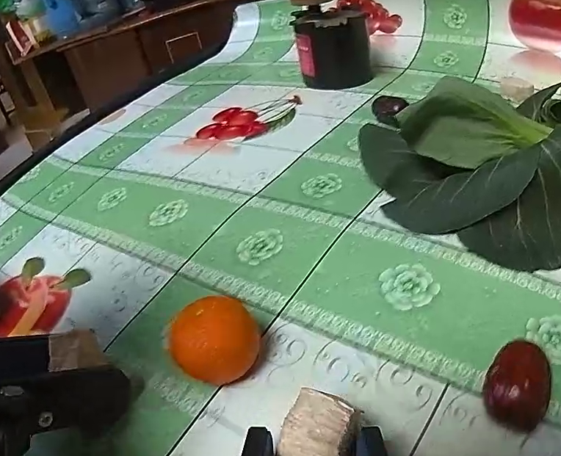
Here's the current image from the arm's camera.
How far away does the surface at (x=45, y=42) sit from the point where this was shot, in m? 1.558 m
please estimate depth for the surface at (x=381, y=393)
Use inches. 5.2 in
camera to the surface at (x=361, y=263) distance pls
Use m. 0.180 m
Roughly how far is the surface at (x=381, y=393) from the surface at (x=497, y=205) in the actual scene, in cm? 9.5 cm
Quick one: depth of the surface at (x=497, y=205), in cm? 17.3 cm
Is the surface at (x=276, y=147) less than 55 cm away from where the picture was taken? yes
